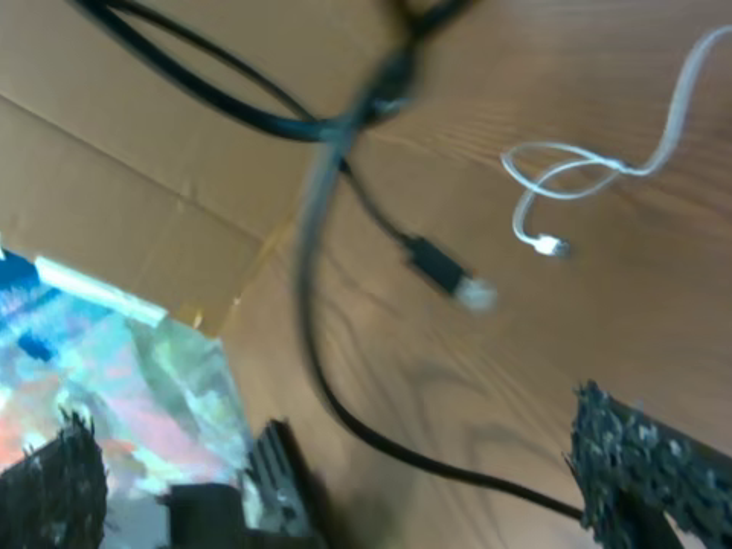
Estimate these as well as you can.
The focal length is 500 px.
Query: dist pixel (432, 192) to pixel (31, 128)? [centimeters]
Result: 58.7 centimeters.
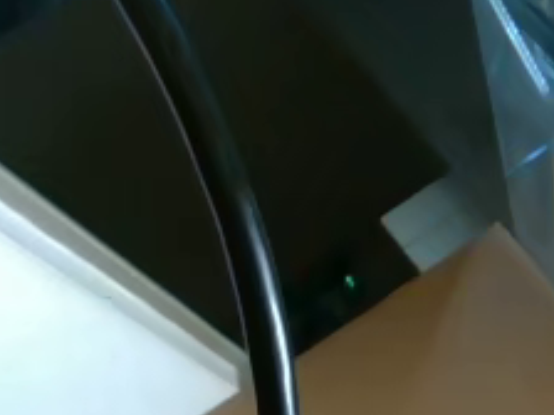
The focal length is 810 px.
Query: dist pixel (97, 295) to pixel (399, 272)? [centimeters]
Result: 46.5 centimeters.
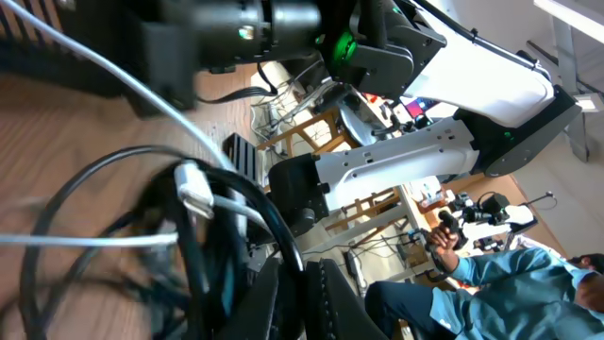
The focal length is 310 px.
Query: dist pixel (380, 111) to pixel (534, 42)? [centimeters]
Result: 323.7 centimeters.
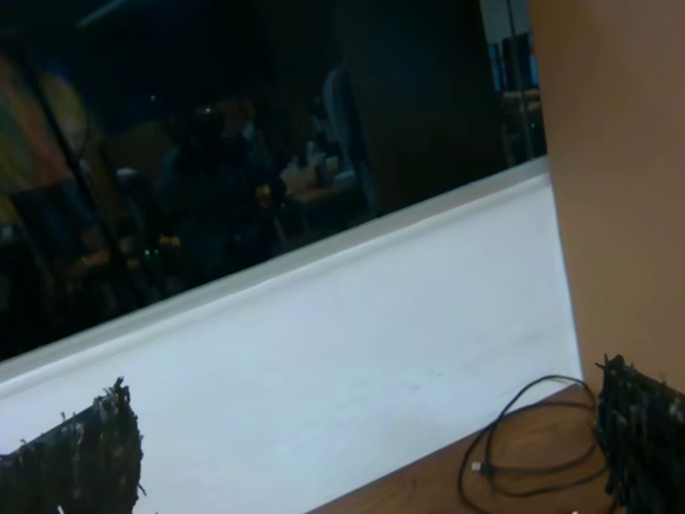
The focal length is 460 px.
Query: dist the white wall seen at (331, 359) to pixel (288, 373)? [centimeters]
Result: 6.2 centimeters.
